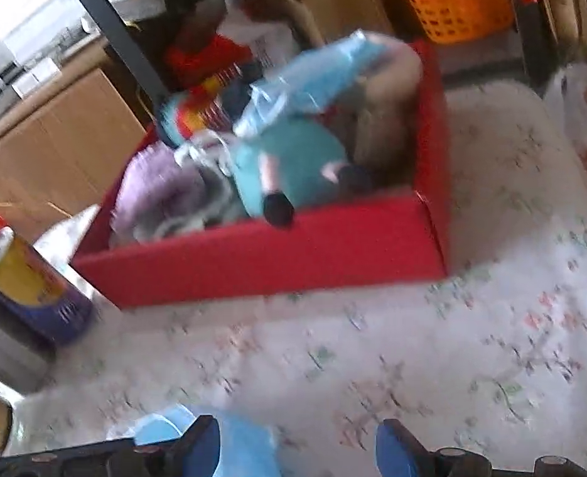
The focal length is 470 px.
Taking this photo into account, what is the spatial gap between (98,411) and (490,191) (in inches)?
12.87

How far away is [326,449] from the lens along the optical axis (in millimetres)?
230

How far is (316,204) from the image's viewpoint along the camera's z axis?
268 mm

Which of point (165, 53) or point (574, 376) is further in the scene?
point (165, 53)

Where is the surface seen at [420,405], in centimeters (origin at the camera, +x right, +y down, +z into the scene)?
(6.6, 8.4, 22.5)

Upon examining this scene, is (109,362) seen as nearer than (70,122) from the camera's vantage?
Yes

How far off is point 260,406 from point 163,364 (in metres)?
0.09

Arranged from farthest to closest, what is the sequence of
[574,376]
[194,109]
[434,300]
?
[194,109] > [434,300] > [574,376]

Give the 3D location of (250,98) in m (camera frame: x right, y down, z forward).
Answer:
(-0.026, -0.086, 0.278)

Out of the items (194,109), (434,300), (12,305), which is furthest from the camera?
(12,305)

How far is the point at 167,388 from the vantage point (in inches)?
12.03

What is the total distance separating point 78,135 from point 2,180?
0.21 m

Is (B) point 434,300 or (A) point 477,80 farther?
(A) point 477,80

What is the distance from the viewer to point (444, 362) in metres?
0.23

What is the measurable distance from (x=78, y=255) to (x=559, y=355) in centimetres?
35.0

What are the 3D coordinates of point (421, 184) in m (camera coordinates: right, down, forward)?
(0.064, -0.028, 0.229)

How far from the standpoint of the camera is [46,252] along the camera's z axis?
0.52 meters

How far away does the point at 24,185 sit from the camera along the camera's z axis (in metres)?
0.79

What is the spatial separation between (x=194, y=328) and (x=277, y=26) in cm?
55.8

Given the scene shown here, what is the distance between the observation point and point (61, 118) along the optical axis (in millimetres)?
699

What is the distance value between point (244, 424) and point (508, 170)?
241mm

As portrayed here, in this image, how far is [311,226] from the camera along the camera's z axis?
0.839 feet

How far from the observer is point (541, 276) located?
24.0 cm
